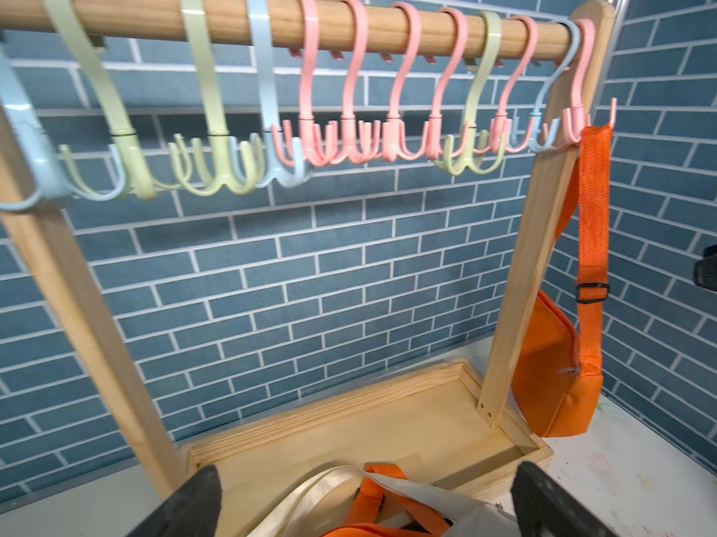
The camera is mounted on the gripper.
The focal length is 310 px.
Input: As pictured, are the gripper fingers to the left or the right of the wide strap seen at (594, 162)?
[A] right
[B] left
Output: B
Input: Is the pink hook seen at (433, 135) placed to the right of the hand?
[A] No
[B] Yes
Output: B
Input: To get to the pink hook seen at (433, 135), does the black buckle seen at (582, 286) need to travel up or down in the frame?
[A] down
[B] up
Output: B
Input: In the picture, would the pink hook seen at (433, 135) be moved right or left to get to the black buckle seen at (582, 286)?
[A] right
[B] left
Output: A
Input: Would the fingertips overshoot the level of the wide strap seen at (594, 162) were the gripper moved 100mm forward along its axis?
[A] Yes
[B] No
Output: B
